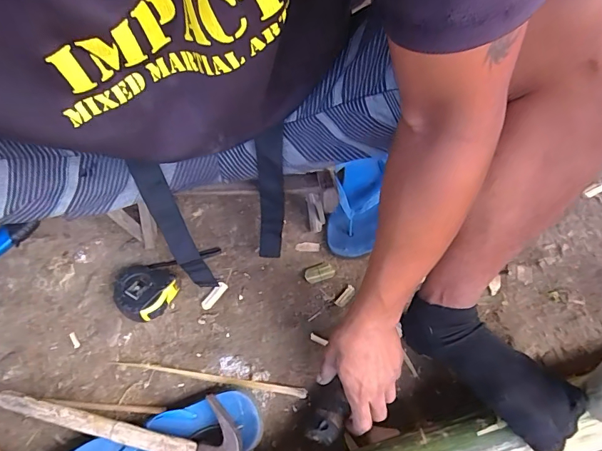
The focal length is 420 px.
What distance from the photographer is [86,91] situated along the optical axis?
26.2 cm

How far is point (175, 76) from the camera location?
290 millimetres

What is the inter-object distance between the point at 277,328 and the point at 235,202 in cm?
23.9

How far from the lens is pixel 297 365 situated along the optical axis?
0.582 meters

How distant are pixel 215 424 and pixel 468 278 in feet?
1.164

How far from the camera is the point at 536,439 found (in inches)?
16.77

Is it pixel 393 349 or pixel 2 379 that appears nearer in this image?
pixel 393 349

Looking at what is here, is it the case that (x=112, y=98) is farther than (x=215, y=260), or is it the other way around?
(x=215, y=260)

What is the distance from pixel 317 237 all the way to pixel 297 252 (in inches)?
1.67

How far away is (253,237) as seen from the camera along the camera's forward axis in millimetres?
694

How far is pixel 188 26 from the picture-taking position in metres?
0.254

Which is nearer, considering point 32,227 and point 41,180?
point 41,180

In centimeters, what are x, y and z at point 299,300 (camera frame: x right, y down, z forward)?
(-0.3, 11.4, 63.6)

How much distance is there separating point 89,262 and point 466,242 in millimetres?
570

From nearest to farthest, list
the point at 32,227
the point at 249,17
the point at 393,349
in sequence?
the point at 249,17 → the point at 393,349 → the point at 32,227

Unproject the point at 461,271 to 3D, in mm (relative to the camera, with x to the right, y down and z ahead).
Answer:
(177, 51, 458)

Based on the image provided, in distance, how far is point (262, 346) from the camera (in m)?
0.595

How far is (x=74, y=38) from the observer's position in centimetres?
23.0

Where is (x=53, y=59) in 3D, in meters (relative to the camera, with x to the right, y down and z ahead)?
(-0.138, -0.092, 0.232)

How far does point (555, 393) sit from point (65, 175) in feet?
1.860

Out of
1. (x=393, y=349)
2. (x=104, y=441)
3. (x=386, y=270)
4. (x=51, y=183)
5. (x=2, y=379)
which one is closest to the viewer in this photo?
(x=386, y=270)

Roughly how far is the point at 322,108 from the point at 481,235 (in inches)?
7.93

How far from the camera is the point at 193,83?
296 mm
